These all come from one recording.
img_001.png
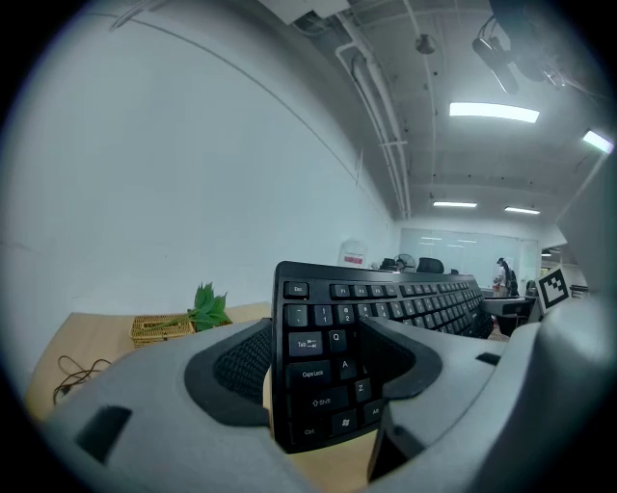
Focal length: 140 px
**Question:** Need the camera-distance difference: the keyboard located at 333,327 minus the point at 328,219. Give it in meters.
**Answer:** -1.25

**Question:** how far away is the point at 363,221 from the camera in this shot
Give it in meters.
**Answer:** 2.17

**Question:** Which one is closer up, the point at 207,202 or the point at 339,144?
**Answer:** point at 207,202

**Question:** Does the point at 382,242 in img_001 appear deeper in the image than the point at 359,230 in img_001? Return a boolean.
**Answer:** true

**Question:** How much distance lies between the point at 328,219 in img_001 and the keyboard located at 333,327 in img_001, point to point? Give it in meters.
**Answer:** 1.31

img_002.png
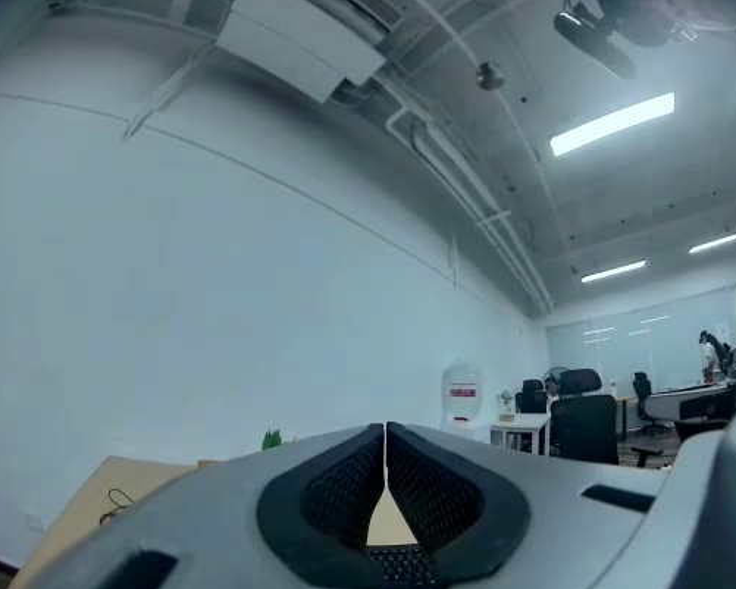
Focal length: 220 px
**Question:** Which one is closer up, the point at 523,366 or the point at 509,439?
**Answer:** point at 509,439

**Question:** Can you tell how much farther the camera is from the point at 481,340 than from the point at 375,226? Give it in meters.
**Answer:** 0.68

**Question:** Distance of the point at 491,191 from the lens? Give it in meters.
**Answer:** 1.91

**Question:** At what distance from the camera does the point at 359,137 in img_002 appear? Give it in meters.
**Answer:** 1.77

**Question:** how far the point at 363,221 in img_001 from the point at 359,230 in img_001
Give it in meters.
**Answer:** 0.24

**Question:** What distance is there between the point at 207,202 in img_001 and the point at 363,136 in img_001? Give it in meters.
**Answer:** 2.56

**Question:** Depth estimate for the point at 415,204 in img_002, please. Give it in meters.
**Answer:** 2.03

